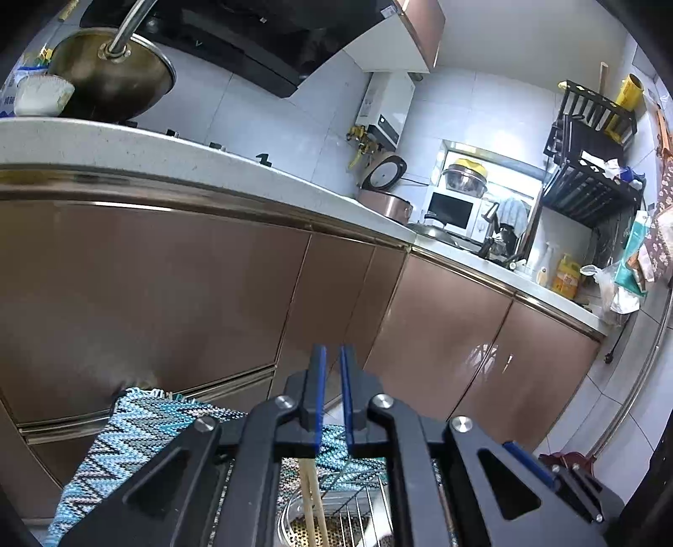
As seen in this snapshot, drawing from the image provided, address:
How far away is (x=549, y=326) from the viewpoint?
679 millimetres

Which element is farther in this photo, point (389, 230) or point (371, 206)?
point (371, 206)

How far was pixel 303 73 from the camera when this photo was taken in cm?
73.5

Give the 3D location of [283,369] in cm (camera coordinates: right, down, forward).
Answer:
(-11.9, 20.7, 59.2)

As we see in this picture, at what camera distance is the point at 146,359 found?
0.943ft

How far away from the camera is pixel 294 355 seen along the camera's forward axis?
0.61 metres

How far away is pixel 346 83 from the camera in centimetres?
106.6

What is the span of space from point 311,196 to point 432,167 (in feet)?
4.38

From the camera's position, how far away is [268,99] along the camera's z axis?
81.1 cm

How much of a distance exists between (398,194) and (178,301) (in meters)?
1.51

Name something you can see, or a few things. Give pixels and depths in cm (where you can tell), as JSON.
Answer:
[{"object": "brown cabinets", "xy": [168, 286], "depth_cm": 28.8}, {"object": "zigzag mat", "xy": [139, 425], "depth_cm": 22.7}, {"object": "wire holder", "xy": [358, 505]}]

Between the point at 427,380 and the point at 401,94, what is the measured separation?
1.57 metres

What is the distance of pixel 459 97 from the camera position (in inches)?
49.39

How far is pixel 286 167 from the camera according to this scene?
104.2 cm

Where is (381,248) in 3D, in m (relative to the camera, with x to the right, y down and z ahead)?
(0.147, -0.108, 0.767)

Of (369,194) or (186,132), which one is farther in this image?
(369,194)

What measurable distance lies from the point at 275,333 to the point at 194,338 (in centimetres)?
19.1

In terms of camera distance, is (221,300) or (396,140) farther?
(396,140)
